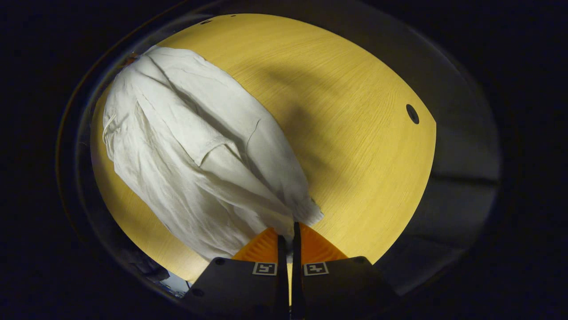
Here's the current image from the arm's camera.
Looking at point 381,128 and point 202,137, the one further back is point 381,128.
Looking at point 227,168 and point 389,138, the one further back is point 389,138.
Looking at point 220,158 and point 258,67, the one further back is point 258,67.
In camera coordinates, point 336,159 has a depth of 17.3 centimeters.
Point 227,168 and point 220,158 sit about 1.3 centimeters from each other.
